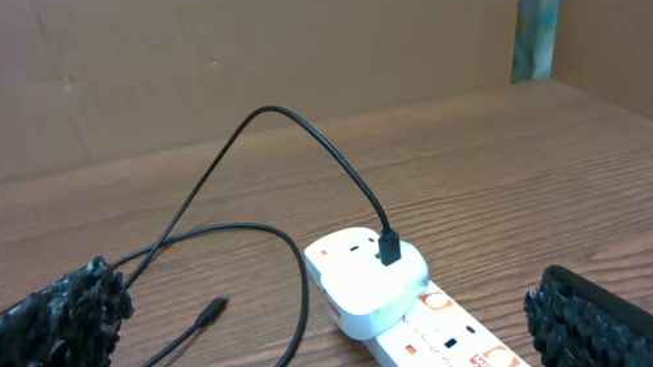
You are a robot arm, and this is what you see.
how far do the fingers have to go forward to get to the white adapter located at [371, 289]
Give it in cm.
That'd be 12.8 centimeters.
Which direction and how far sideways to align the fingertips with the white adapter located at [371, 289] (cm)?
Just about 2.2 centimeters to the right.
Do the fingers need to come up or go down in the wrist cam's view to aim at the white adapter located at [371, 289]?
Down.
